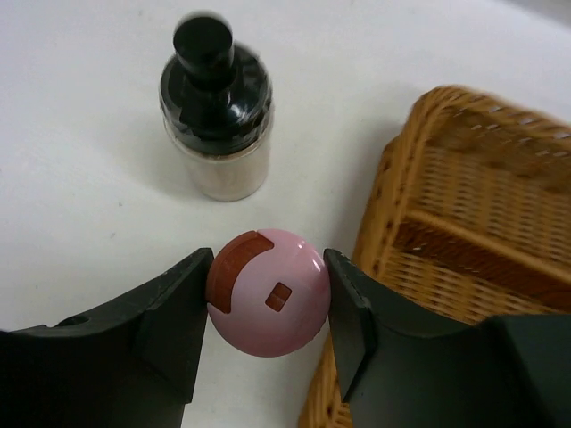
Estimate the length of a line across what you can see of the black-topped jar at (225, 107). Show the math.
Physical size ≈ 5.6 cm
Edges: (161, 107), (272, 107)
Size in pixels = 272 - 161 = 111 px
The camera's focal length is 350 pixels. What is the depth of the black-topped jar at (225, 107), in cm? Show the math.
Depth = focal length · physical size / size in pixels = 350 · 5.6 / 111 = 17.7 cm
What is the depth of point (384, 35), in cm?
32.2
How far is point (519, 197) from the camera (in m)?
0.282
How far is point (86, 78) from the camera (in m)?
0.289
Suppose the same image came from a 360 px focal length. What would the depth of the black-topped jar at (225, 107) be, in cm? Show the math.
Depth = focal length · physical size / size in pixels = 360 · 5.6 / 111 = 18.2 cm
